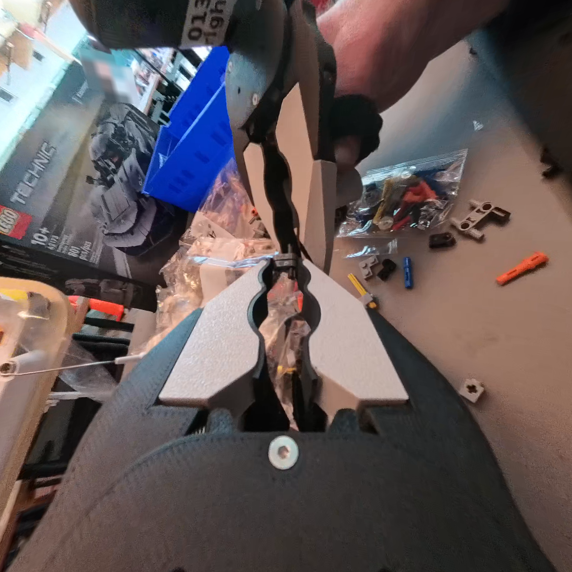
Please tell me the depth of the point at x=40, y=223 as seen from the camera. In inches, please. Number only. 13.6
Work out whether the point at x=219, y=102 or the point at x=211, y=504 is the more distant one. point at x=219, y=102
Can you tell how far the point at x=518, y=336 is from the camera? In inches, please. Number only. 5.2
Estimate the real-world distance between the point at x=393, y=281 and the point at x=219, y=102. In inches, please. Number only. 12.8
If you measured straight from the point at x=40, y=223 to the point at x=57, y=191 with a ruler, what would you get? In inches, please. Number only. 2.4
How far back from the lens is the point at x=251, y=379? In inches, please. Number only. 2.7
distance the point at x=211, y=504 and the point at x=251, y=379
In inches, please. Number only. 1.1
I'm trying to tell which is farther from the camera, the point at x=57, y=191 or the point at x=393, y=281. point at x=57, y=191
